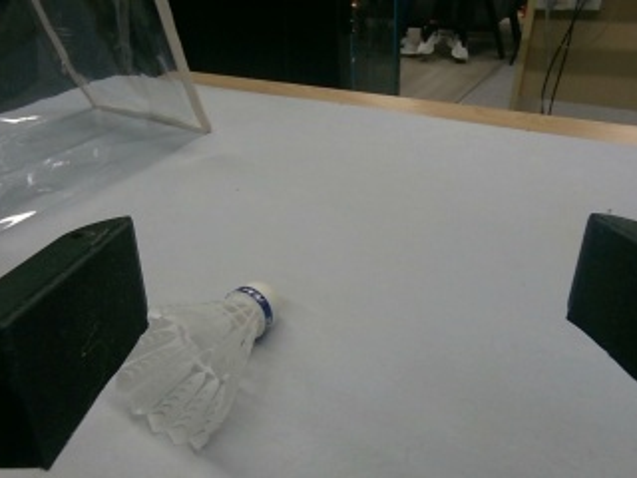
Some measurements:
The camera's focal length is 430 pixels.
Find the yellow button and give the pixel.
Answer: This photo doesn't show any yellow button.
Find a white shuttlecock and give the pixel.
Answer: (x=200, y=359)
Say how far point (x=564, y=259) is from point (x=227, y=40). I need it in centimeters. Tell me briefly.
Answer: Roughly 147.5 centimeters.
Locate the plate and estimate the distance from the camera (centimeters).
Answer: This photo doesn't show any plate.
